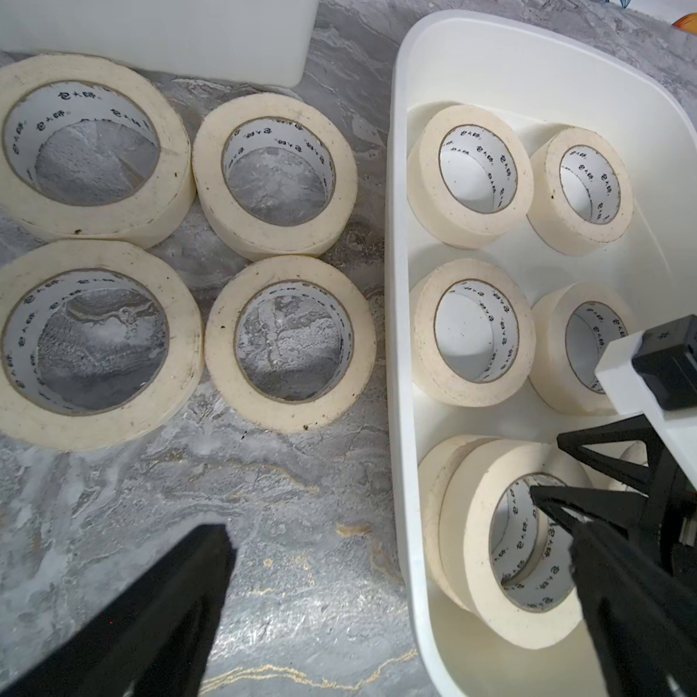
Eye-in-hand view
What left/right and up/down correction puts the art tape roll located at (44, 93) dead ahead of the jaws (millimeters)? Answer in JSON. Count right and up as positive.
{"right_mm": -222, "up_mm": 100}
How far ahead of the fingertips is the art tape roll located at (44, 93), measured along the gripper's pointing direction (millimeters)? Answer in JSON.
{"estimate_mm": 215}
